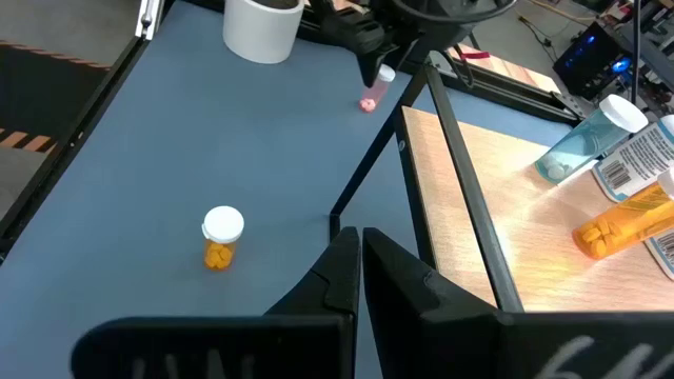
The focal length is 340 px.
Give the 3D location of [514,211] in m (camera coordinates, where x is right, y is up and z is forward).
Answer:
(0.111, -0.014, 0.208)

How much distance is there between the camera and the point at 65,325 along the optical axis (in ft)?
0.718

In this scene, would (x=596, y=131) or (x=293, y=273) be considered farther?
(x=293, y=273)

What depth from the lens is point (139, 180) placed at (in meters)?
0.294

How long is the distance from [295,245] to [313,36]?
0.345 metres

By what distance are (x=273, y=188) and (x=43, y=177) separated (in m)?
0.185

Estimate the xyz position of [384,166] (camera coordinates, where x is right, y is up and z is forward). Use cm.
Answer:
(6.3, 2.6, 41.2)

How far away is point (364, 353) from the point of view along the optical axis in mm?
274

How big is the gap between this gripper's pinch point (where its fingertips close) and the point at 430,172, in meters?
0.108

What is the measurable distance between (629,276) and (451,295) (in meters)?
0.217

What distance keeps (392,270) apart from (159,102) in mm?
352

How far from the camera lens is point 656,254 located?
222mm

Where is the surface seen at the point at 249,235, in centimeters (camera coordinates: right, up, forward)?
(-7.3, -4.1, 30.0)

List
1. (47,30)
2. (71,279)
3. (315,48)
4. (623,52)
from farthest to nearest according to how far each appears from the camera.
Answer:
(623,52) → (47,30) → (315,48) → (71,279)

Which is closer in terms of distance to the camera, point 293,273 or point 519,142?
point 519,142

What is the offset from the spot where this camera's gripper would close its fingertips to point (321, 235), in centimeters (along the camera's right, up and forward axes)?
(-2.1, -2.6, 21.6)

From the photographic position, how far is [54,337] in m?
0.214

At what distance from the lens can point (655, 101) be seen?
2.933 metres

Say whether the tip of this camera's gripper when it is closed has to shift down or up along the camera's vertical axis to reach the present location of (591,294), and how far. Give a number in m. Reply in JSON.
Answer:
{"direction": "down", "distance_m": 0.040}

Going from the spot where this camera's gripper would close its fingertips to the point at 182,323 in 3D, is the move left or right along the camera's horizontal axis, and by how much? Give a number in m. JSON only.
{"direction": "left", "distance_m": 0.026}

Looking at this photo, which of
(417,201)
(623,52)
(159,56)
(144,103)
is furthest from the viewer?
(623,52)

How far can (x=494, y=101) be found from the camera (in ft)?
1.973

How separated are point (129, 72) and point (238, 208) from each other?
20.0 cm

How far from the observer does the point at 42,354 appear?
0.682ft

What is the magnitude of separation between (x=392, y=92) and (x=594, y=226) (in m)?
0.360

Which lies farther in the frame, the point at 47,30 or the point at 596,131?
the point at 47,30

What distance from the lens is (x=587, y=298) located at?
7.29 inches
